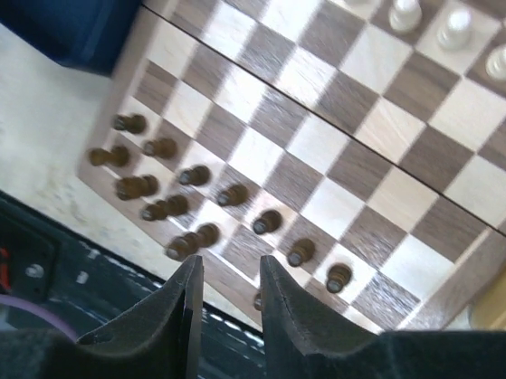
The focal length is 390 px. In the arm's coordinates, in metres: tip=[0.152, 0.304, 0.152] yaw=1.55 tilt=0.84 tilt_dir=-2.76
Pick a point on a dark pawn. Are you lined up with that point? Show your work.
Dark pawn: pixel (266, 223)
Going straight down, the gripper lands at: (305, 222)
Gap right in the image ≈ -0.018 m
Gap up in the image ≈ 0.002 m
Image right, in the arm's axes = (cos(yaw), sin(yaw)) = (cos(1.55), sin(1.55)) = (0.021, 1.000)
Image up, in the arm's axes = (-sin(yaw), cos(yaw)) = (-1.000, 0.021)
Move = gap right · image right + gap up · image up = -0.018 · (0.021, 1.000) + 0.002 · (-1.000, 0.021) = (-0.002, -0.018) m
New position = tip + move = (0.152, 0.304) + (-0.002, -0.018) = (0.150, 0.286) m
Length of the move = √((-0.002)² + (-0.018)²) = 0.018 m
Lined up (within 0.02 m)? 0.018 < 0.02, so yes
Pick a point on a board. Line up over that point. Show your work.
Board: pixel (399, 151)
Going straight down, the gripper lands at: (305, 222)
Gap right in the image ≈ 0.055 m
Gap up in the image ≈ 0.045 m
Image right, in the arm's axes = (cos(yaw), sin(yaw)) = (cos(1.55), sin(1.55)) = (0.021, 1.000)
Image up, in the arm's axes = (-sin(yaw), cos(yaw)) = (-1.000, 0.021)
Move = gap right · image right + gap up · image up = 0.055 · (0.021, 1.000) + 0.045 · (-1.000, 0.021) = (-0.044, 0.056) m
New position = tip + move = (0.152, 0.304) + (-0.044, 0.056) = (0.108, 0.360) m
Length of the move = √((-0.044)² + 0.056²) = 0.071 m
Already lined up (within 0.02 m)? 0.071 ≥ 0.02, so no
